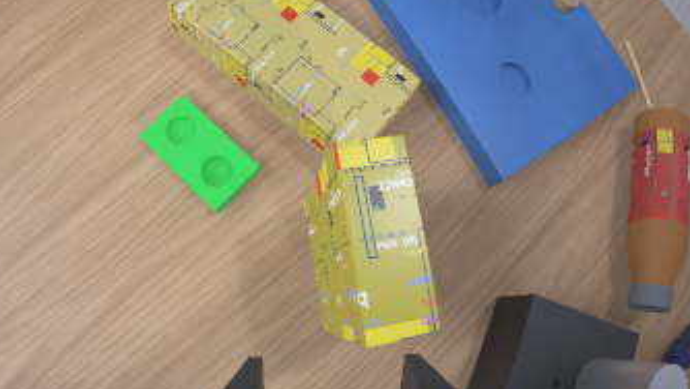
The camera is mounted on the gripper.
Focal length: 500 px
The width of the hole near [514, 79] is 2.4 centimetres.
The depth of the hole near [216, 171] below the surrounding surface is 0.5 centimetres.
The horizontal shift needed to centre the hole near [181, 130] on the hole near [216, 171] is 3.1 centimetres.
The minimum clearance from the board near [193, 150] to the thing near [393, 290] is 3.0 centimetres.
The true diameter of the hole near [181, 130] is 1.7 centimetres.
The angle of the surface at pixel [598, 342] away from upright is 90 deg.
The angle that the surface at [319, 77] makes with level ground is 0 deg.
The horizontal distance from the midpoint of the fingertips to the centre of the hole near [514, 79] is 19.9 centimetres.
